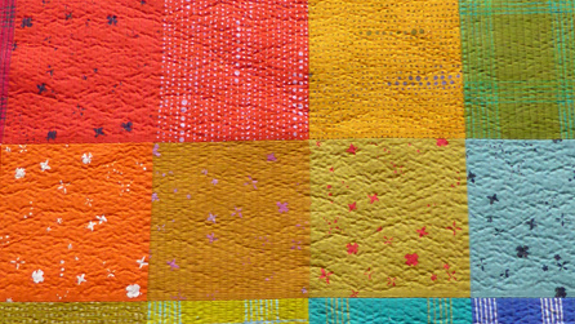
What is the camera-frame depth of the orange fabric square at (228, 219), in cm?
142.5
